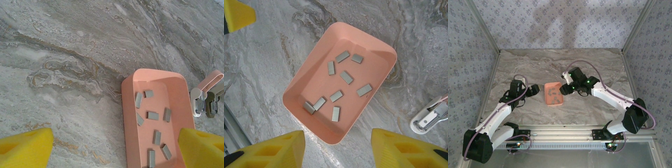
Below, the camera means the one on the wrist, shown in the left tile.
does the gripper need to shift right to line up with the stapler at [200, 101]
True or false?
True.
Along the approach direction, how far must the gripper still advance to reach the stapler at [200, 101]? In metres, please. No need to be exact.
0.20 m.
